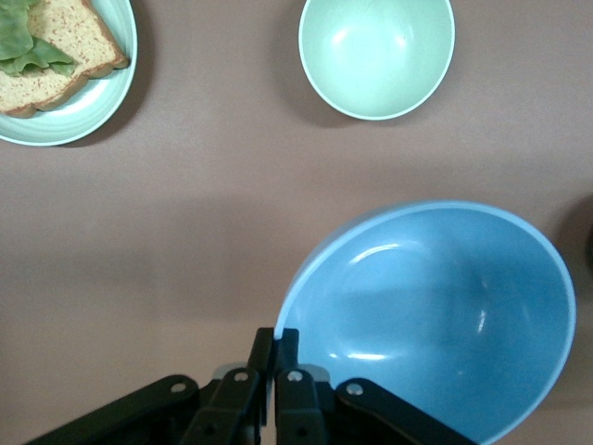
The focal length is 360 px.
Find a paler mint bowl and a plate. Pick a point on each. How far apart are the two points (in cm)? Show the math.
Paler mint bowl: at (376, 55), depth ≈ 35.1 cm
Plate: at (103, 92), depth ≈ 35.1 cm
Offset in the image plane ≈ 27.2 cm
Depth offset = 35.1 - 35.1 = 0.0 cm
Straight-line distance = √(offset in the image plane² + depth offset²) = √(27.2² + 0.0²) = 27.2 cm
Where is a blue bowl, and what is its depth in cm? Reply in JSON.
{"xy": [436, 314], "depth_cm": 19.2}
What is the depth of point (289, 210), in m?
0.390
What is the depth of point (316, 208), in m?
0.390
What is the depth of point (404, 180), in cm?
38.7
